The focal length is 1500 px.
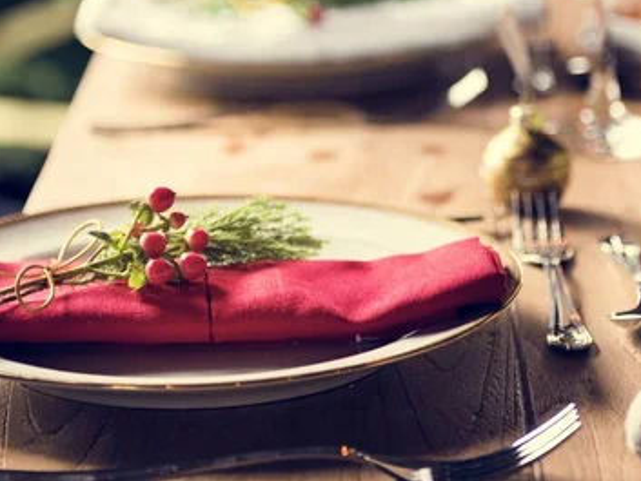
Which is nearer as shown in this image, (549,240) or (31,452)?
(31,452)

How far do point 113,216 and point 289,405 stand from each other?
0.78ft

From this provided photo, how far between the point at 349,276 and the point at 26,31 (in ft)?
9.22

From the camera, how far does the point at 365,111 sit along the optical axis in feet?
4.43

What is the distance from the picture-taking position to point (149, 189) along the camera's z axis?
3.72 ft

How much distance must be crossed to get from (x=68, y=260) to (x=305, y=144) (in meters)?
0.40

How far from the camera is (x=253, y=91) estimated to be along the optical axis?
140cm

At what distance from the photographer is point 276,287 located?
82cm

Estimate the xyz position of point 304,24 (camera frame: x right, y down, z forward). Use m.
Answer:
(-0.02, -0.21, 1.45)

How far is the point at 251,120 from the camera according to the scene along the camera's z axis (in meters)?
1.32

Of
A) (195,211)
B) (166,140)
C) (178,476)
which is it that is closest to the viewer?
(178,476)

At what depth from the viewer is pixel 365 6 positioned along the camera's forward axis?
151cm

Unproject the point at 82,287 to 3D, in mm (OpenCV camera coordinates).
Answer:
(-132, 26, 827)

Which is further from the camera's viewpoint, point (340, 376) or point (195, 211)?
point (195, 211)

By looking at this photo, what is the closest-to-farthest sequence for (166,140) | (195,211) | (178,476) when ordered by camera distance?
(178,476)
(195,211)
(166,140)

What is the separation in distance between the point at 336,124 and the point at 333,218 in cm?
35

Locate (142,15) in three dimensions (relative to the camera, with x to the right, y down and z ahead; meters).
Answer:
(-0.18, -0.22, 1.48)

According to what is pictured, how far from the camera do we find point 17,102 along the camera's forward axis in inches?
140

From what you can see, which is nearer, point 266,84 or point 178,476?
point 178,476

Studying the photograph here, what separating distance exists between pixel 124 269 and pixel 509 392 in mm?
222

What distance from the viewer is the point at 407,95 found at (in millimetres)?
1401

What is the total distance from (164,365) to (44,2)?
286 centimetres

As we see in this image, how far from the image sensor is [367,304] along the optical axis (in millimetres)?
813
